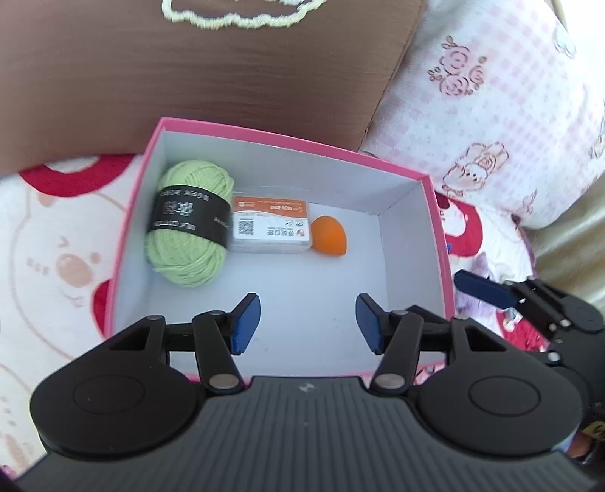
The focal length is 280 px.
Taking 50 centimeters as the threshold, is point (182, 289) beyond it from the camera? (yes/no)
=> no
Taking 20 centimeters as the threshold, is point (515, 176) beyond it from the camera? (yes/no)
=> yes
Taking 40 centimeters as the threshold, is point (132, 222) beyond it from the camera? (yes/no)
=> no
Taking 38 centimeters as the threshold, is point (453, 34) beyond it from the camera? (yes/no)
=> no
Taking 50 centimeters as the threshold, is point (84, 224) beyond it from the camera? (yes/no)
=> no
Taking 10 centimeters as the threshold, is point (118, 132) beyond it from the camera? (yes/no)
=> yes
